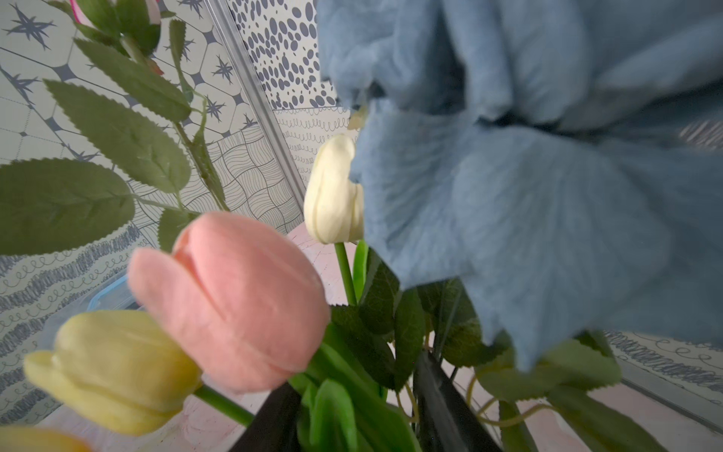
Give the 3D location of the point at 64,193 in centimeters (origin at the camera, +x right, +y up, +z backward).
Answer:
(-14.6, 1.3, -12.6)

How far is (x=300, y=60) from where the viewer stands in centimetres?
42.5

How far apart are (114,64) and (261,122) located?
51.2 centimetres

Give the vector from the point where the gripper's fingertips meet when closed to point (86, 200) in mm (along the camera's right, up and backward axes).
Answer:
(-143, 60, -37)

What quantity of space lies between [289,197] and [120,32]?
57.1cm

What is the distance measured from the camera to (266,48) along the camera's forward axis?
479 mm

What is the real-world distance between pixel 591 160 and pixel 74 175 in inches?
7.95

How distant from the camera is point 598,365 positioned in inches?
3.75

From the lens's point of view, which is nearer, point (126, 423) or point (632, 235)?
point (632, 235)

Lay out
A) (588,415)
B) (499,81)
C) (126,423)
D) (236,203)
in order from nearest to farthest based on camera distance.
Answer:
(499,81) < (126,423) < (588,415) < (236,203)

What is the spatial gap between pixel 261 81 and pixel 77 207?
0.514 meters

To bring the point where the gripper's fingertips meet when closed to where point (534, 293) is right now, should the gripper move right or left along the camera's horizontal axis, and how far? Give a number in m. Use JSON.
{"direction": "right", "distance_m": 0.031}

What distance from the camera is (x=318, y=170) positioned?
0.299 ft

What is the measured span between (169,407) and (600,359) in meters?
0.153

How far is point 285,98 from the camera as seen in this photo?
52.3 centimetres

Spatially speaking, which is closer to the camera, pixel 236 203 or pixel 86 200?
pixel 86 200

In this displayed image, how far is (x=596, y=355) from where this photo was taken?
95mm

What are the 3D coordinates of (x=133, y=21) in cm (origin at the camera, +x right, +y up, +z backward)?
(-12.8, 10.6, -14.4)

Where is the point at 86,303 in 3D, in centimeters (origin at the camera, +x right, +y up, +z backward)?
(-47.5, -13.4, -44.2)

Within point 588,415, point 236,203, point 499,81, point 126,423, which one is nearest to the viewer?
point 499,81

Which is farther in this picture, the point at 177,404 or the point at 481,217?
the point at 177,404

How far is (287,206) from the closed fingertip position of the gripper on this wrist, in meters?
0.656

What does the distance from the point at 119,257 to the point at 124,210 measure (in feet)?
1.596

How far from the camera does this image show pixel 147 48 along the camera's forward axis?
156 mm

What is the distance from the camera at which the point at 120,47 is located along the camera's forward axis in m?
0.148

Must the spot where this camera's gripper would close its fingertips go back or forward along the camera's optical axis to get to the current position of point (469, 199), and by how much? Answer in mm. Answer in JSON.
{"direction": "back", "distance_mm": 46}

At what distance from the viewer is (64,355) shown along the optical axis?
72mm
